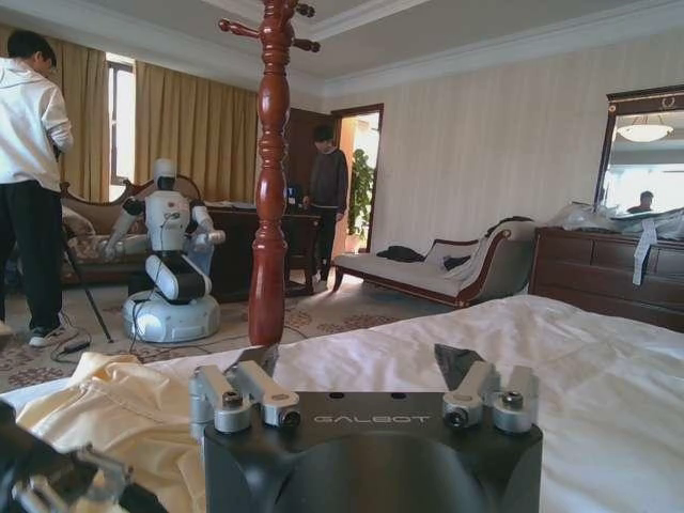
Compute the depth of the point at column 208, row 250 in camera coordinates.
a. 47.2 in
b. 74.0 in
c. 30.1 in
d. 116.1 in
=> d
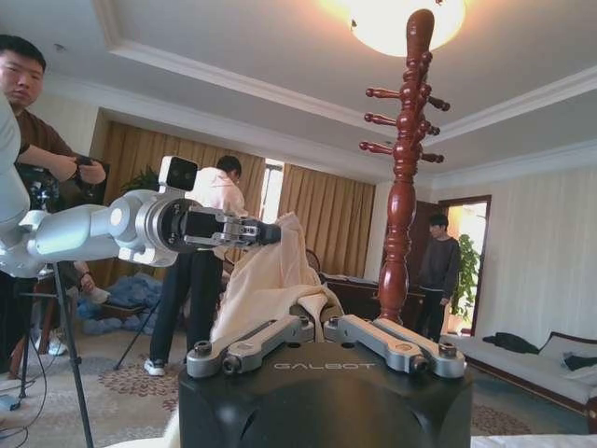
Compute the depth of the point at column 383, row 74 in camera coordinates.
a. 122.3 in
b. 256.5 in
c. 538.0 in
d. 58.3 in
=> a
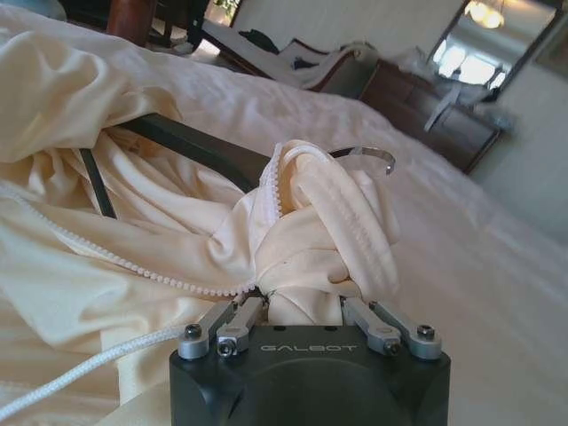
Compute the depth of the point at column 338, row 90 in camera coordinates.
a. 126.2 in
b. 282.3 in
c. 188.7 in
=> a
